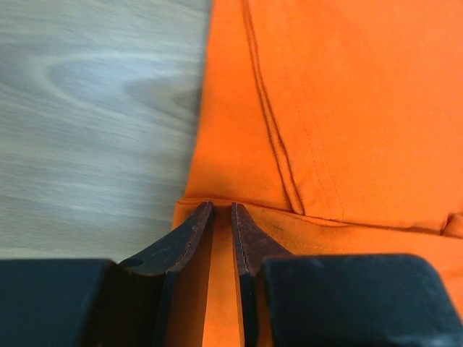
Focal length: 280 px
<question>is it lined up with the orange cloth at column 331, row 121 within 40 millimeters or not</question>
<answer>No.</answer>
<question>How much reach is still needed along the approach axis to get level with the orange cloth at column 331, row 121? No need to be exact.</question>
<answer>4 centimeters.</answer>
